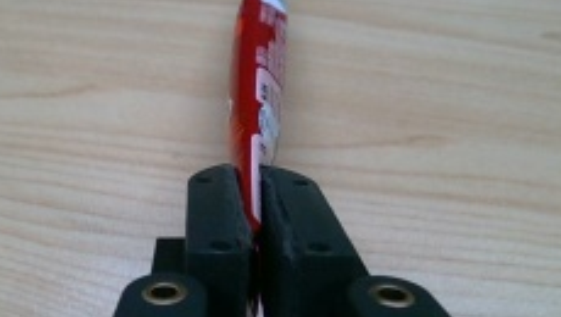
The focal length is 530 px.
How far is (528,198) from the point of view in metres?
0.16

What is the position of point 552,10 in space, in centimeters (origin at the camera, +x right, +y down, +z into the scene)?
(10.5, -5.7, 22.9)

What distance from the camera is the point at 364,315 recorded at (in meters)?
0.07

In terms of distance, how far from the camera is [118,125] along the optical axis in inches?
6.53

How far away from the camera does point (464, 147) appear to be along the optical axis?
6.87 inches

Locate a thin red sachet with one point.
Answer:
(257,74)

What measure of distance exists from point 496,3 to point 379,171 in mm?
108

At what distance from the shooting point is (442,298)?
138 millimetres

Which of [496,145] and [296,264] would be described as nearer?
[296,264]

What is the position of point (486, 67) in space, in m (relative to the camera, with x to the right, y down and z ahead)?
(0.072, -0.032, 0.202)

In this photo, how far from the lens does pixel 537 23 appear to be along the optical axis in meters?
0.22

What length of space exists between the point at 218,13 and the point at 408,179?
99 mm

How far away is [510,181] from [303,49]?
0.08 metres

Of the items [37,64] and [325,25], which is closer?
[37,64]

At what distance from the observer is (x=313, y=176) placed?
16.0cm

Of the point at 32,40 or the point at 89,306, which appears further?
the point at 32,40

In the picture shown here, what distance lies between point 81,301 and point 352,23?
145mm

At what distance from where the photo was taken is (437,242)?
0.15 m
